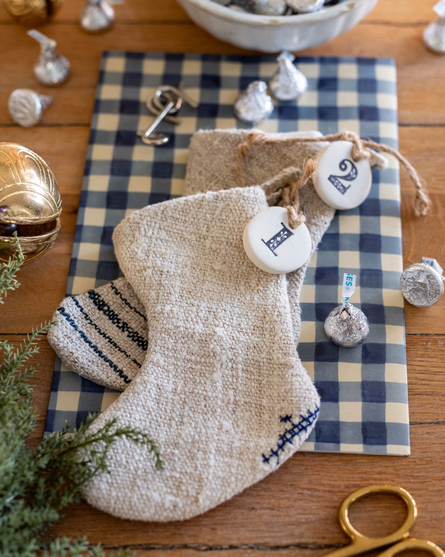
Operator: How far apart, point to point, are the clay tag with number 2 near (341, 177) and the cream woven stocking near (205, 362)? Reply in plain English.
Robot: The distance is about 12.2 centimeters.
Operator: How wide is the white clay tag near (276, 242) where the fingers would close on it? Reply in plain English.
Robot: It's about 3.4 centimeters across.
Operator: Let's figure out how wide the clay tag with number 2 near (341, 177) is. Reply in plain English.
Robot: I'd estimate 3.6 centimeters.
Operator: Give the depth of the clay tag with number 2 near (341, 177) relative to the camera. Reply in plain English.
Robot: Somewhere near 40.9 centimeters.
